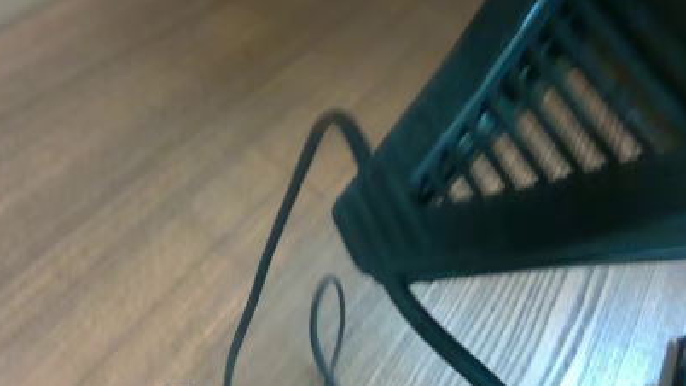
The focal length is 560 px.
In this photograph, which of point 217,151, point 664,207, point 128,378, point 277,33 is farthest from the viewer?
point 277,33

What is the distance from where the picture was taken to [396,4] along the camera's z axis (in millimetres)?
738

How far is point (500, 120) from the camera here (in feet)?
0.302

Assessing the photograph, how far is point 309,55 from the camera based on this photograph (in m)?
0.643

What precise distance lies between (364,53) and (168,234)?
0.330 meters

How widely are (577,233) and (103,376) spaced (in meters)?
0.397

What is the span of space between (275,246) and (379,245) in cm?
40.0

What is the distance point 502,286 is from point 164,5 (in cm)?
47.9

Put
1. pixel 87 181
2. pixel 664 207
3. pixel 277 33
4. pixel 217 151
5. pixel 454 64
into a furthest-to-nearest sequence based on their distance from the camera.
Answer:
1. pixel 277 33
2. pixel 217 151
3. pixel 87 181
4. pixel 454 64
5. pixel 664 207

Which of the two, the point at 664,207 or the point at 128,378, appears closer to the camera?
the point at 664,207

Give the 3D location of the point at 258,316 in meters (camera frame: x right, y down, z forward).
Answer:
(-0.069, 0.101, 0.444)

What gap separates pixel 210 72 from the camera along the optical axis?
0.592 m

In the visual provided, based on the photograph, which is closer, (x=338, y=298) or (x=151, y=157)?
(x=338, y=298)

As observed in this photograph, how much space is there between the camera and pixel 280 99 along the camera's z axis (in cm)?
59.1

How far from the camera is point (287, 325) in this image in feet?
1.459

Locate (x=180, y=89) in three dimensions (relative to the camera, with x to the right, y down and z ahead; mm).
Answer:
(-167, -105, 570)

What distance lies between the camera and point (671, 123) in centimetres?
7.9

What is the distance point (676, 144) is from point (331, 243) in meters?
0.429

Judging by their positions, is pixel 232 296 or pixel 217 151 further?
pixel 217 151

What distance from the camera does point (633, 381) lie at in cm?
48.4

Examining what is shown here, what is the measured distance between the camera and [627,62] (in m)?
0.083

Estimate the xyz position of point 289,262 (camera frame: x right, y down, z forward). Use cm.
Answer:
(-4.7, 6.0, 47.9)

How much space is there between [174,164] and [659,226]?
19.03 inches
